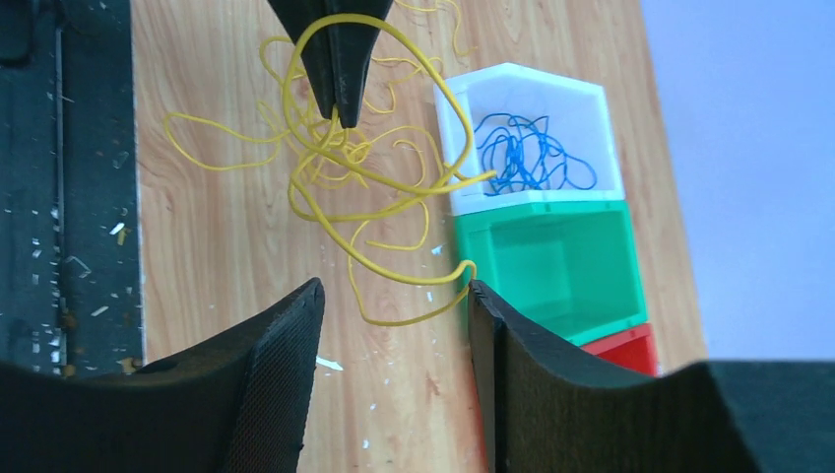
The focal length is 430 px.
Is the green plastic bin @ column 548, row 250 closer to the left or right edge of the photo?
Options: right | left
right
If the green plastic bin @ column 548, row 250 were knocked straight sideways toward the farther of the photo's left and right edges, which edge would it head for, right or left?
Options: right | left
left
